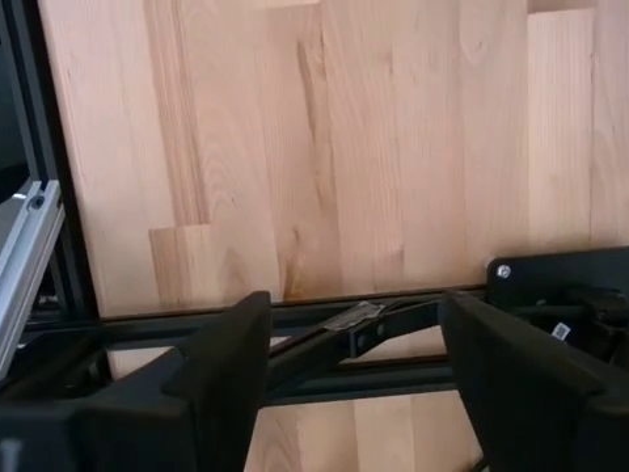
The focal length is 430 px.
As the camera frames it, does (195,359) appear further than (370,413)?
No

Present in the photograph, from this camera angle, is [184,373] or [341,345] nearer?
[184,373]

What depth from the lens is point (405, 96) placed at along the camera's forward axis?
29.8cm

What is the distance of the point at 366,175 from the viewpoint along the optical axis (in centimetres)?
31.0

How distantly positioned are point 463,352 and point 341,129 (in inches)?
9.08

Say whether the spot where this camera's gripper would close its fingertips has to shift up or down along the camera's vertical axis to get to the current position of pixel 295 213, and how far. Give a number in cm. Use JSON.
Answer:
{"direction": "up", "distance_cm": 3.6}

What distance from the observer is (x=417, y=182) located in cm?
31.0

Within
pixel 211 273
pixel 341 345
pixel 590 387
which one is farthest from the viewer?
pixel 211 273

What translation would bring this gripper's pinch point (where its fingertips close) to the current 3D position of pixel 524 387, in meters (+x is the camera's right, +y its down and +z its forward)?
(0.024, 0.008, -0.035)

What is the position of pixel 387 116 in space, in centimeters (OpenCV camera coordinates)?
(5.2, -8.5, 30.1)

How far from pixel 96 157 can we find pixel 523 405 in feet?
1.055

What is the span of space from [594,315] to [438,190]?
0.419 ft

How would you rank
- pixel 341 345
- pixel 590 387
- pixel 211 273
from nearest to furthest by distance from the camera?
1. pixel 590 387
2. pixel 341 345
3. pixel 211 273

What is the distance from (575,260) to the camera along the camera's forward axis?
0.948ft

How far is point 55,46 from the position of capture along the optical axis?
0.985ft

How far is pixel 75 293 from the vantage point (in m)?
0.328

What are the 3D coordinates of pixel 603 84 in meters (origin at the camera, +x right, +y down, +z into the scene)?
(0.203, -0.106, 0.293)

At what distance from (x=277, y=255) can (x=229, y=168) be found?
0.072 m

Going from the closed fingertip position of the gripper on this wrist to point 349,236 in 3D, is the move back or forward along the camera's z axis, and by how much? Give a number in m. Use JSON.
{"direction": "forward", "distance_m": 0.210}

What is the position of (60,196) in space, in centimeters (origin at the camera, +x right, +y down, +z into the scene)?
(-18.6, -2.9, 31.5)

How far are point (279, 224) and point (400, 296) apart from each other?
0.345 feet

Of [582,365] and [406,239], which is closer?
[582,365]

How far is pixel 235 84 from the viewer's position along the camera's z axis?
0.986 feet

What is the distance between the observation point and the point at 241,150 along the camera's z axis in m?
0.309

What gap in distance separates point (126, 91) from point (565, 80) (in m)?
0.309

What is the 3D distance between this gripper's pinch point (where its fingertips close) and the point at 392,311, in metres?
0.188

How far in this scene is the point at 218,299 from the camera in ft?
1.086
